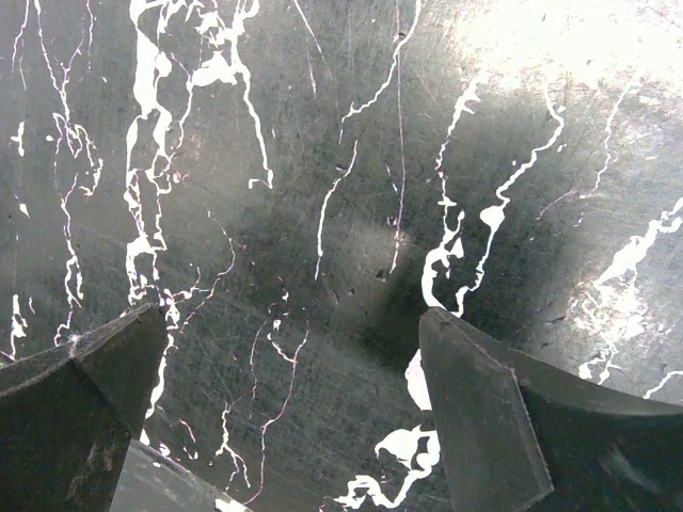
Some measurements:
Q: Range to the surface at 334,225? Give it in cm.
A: Depth: 17 cm.
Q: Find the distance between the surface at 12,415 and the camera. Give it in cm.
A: Roughly 7 cm from the viewpoint.
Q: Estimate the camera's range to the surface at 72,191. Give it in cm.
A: Roughly 21 cm from the viewpoint.
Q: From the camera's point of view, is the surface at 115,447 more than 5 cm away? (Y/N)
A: Y
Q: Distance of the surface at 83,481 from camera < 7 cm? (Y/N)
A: N
